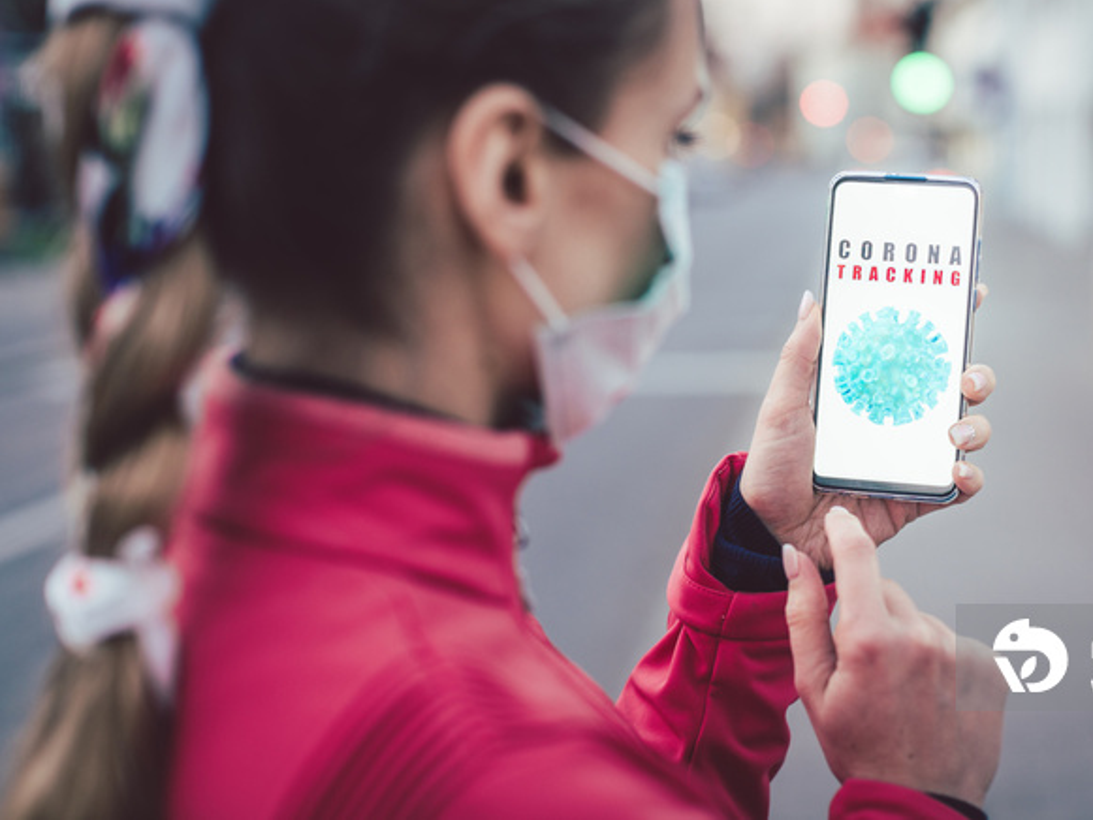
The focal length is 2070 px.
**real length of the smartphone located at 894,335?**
157 mm

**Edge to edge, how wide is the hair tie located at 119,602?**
52 mm

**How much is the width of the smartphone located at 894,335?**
73 mm

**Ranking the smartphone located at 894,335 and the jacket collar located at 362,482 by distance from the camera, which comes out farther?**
the smartphone

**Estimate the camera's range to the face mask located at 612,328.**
909 mm

